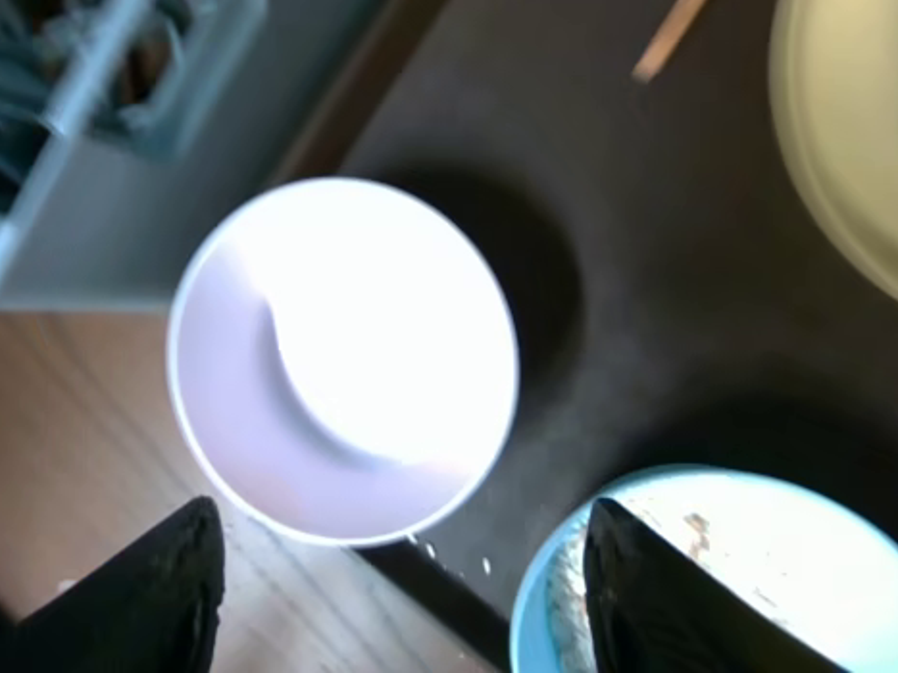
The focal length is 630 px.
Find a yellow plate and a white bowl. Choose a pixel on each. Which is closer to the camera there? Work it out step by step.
Yellow plate: pixel (895, 49), depth ≈ 19.8 cm
White bowl: pixel (345, 343), depth ≈ 24.7 cm
Depths: 19.8 < 24.7
Answer: yellow plate
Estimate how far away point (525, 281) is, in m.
0.233
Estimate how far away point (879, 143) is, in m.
0.201
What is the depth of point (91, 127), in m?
0.172
